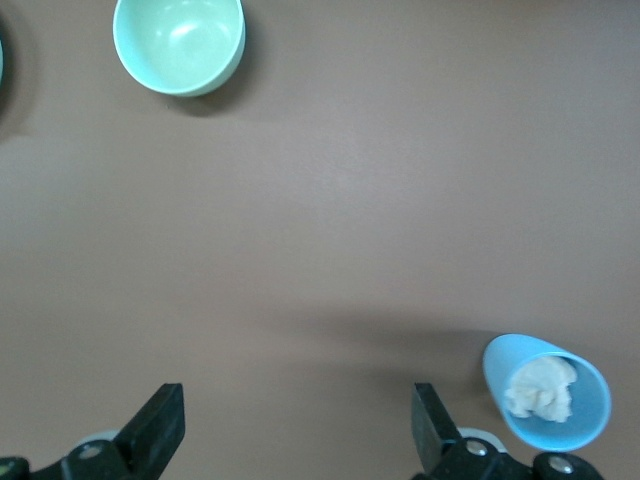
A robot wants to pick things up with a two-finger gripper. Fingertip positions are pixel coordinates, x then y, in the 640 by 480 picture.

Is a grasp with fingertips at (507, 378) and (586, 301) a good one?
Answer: No

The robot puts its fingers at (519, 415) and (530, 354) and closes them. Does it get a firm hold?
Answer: No

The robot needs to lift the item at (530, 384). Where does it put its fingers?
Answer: [[488, 404], [560, 338]]

